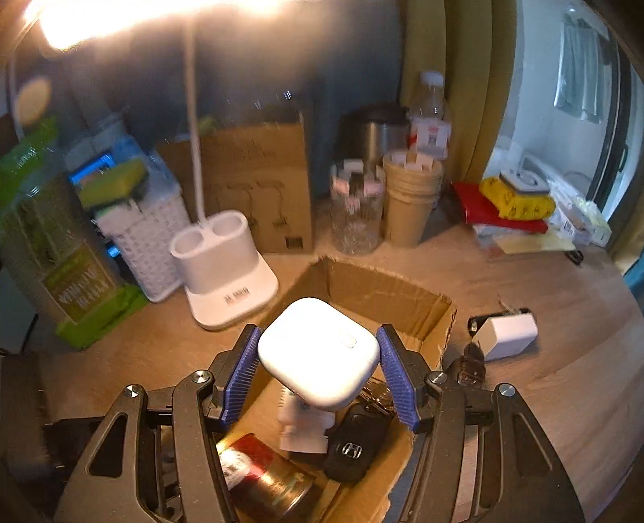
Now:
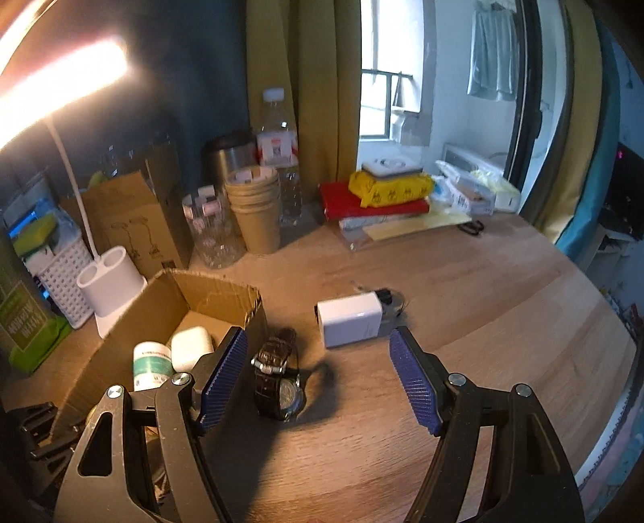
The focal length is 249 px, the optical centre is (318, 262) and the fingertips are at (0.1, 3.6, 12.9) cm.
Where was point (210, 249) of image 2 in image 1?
[355, 233]
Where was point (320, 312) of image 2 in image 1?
[492, 328]
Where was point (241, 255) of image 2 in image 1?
[378, 244]
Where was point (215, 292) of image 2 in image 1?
[385, 291]
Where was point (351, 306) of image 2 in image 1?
[516, 326]
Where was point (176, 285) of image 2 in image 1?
[327, 275]
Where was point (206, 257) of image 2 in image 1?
[346, 241]
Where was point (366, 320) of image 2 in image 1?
[523, 341]
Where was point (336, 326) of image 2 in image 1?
[504, 344]
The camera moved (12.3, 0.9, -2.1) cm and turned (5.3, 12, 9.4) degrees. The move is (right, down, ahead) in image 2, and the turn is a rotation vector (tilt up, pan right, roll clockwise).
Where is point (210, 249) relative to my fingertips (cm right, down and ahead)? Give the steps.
Same point in image 1: (355, 233)
Lens distortion: too large to triangulate
Depth by eye ≈ 31.2 cm
Right of the camera ≈ -14.4 cm
Down from the camera ≈ -1.8 cm
Offset = (right, down, depth) − fingertips = (-14.4, -1.8, 31.2) − (0.1, 3.6, 12.9) = (-14.5, -5.4, 18.3) cm
Between the fingers? no
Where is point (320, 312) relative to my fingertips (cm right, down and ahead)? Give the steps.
Same point in image 1: (492, 328)
Lens distortion: too large to triangulate
Depth by eye ≈ 21.7 cm
Right of the camera = (x − centre x) × depth / focal length = (320 − 318) × 21.7 / 249 = 0.2 cm
Down from the camera = (y − centre y) × depth / focal length = (312 − 262) × 21.7 / 249 = 4.4 cm
Offset = (right, down, depth) − fingertips = (0.2, 4.4, 21.7) − (0.1, 3.6, 12.9) = (0.1, 0.8, 8.8) cm
Between the fingers? no
